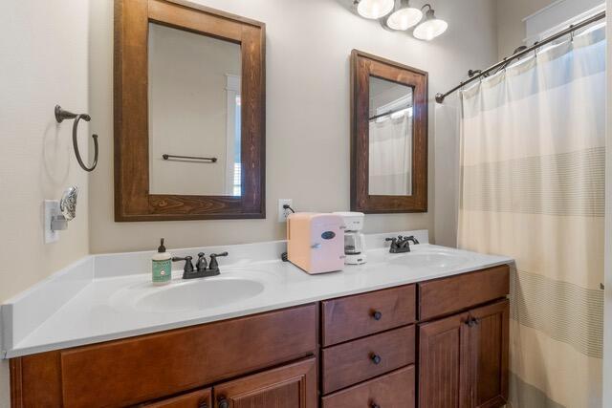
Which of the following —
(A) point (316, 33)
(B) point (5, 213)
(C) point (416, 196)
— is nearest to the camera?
(B) point (5, 213)

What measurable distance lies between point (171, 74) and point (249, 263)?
36.1 inches

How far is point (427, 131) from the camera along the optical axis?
71.1 inches

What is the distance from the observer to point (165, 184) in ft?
3.79

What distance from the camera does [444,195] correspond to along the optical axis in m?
1.88

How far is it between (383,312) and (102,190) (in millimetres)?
1197

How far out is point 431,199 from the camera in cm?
185

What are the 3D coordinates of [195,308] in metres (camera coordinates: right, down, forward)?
(-0.42, 0.40, 1.02)

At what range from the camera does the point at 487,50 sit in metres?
2.06

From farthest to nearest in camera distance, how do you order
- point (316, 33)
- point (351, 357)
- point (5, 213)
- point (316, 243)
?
point (316, 33) > point (316, 243) > point (351, 357) > point (5, 213)

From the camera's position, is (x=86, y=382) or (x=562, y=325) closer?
(x=86, y=382)

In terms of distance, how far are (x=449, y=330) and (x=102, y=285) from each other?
141cm

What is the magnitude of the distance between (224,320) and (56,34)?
0.98m

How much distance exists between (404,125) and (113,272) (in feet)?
5.72

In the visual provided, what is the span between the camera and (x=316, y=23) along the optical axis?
1449 mm

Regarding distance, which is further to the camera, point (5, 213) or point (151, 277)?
point (151, 277)

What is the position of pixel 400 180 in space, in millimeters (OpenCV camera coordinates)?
(614, -156, 1733)

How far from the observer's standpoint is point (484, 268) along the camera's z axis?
50.7 inches

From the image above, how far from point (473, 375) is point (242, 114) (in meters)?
1.64

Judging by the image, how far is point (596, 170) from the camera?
3.59ft

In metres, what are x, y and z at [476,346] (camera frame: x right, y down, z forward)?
(0.80, 0.67, 1.25)

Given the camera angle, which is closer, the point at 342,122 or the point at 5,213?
the point at 5,213

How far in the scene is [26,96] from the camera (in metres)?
0.65
